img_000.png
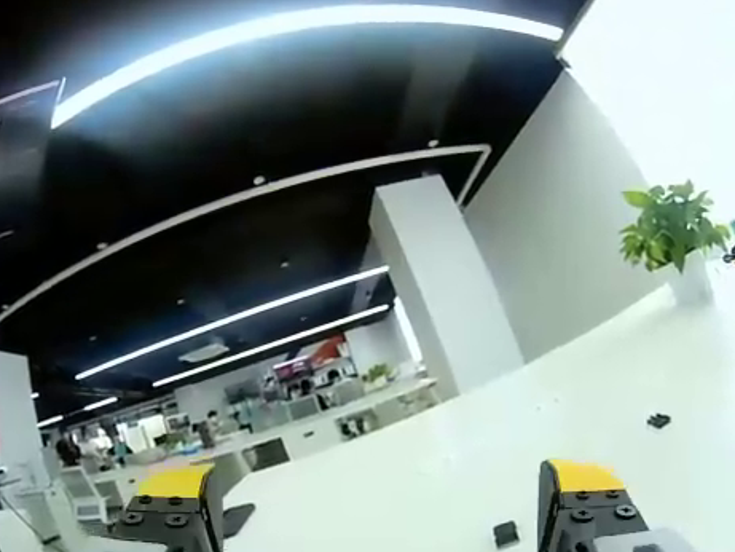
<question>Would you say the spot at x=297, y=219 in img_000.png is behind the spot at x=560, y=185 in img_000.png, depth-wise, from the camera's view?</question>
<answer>Yes</answer>
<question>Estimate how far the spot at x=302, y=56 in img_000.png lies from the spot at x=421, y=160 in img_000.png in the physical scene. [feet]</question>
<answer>Approx. 6.1 feet</answer>
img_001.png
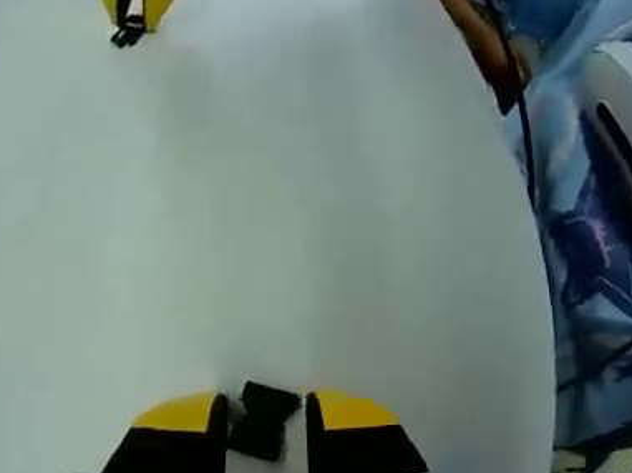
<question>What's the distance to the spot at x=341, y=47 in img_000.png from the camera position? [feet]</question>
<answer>Approx. 6.4 feet</answer>
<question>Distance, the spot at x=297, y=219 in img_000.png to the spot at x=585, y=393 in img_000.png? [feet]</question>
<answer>Approx. 11.5 feet</answer>
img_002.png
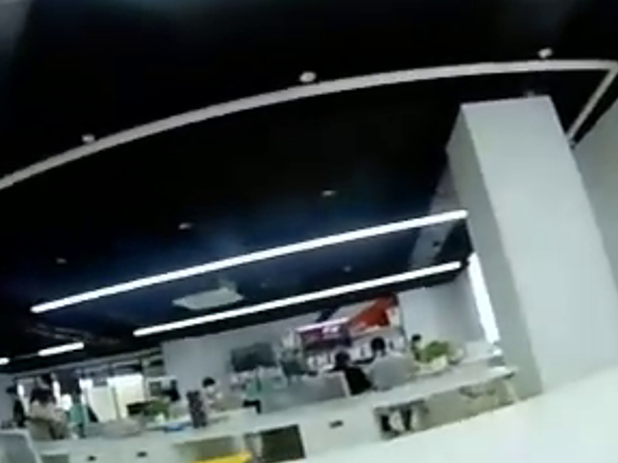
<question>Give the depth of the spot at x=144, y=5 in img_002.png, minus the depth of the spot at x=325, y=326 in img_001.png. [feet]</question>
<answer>7.1 feet</answer>
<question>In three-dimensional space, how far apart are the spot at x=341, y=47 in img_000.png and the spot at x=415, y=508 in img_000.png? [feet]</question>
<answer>Approx. 8.2 feet</answer>
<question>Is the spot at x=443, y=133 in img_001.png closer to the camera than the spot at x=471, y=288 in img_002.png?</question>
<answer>Yes</answer>
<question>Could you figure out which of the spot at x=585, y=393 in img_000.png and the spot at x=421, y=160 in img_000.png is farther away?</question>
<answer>The spot at x=421, y=160 in img_000.png</answer>
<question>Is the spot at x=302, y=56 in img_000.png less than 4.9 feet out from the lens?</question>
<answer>No</answer>
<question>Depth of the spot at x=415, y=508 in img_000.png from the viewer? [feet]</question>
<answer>Approx. 1.1 feet</answer>
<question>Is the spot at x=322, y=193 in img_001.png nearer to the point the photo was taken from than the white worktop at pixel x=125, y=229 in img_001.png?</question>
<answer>No</answer>
